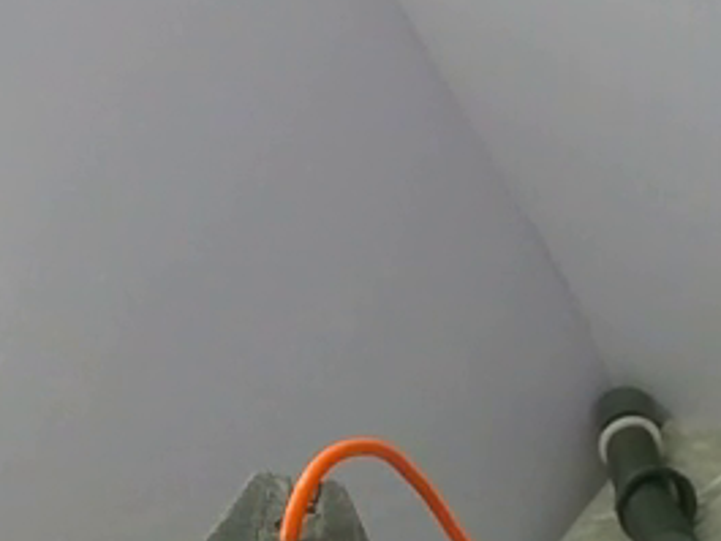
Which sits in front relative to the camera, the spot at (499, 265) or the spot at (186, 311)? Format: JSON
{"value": "spot at (186, 311)"}

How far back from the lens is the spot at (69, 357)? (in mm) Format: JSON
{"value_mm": 847}

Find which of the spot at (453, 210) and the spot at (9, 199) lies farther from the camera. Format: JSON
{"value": "spot at (453, 210)"}

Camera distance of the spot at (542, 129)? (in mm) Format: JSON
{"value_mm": 1004}

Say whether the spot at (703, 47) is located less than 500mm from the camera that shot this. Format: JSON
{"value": false}

